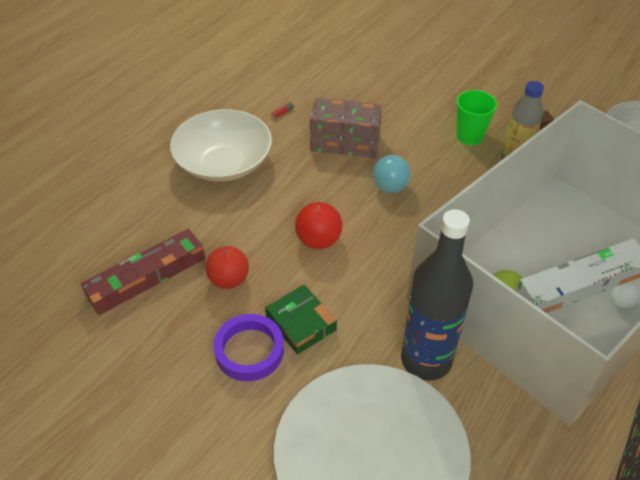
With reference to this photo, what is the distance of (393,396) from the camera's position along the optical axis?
39.32 inches

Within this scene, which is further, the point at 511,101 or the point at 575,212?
the point at 511,101

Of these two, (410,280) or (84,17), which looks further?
(84,17)

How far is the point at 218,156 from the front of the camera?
1.328 meters

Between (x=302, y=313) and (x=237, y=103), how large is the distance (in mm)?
550

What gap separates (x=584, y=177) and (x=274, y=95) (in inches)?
24.35

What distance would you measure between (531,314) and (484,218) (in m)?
0.276

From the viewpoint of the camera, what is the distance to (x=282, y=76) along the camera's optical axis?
4.903 ft

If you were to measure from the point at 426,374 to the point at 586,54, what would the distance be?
2.959 feet

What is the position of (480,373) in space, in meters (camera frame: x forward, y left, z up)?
(1.032, -0.232, -0.193)

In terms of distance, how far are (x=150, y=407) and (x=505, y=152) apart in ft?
2.505

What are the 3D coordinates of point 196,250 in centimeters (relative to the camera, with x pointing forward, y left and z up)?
(114.3, 19.7, -1.7)

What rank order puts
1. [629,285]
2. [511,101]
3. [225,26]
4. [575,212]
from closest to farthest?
[629,285] < [575,212] < [511,101] < [225,26]

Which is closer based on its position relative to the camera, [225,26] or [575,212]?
[575,212]

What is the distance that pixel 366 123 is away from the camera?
1.277 meters

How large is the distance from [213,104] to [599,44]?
2.796 feet

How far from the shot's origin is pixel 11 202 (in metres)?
1.256

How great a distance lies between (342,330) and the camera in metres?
1.081

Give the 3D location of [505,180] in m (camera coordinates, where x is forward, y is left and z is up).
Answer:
(1.124, -0.291, 0.094)

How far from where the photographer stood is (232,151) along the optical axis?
1.337 metres

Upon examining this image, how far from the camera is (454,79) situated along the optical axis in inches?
58.56

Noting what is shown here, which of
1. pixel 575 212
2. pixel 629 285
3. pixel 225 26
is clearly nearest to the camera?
pixel 629 285

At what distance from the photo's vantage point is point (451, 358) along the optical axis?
3.283ft
